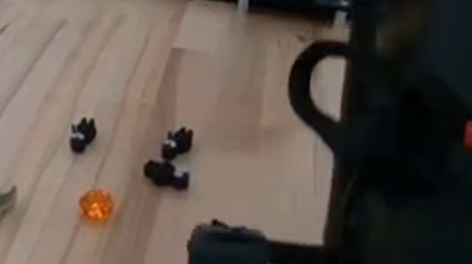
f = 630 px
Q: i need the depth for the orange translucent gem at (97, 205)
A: 42.7 cm
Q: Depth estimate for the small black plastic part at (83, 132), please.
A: 47.8 cm
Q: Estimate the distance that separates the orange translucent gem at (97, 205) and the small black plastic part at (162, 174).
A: 5.5 cm
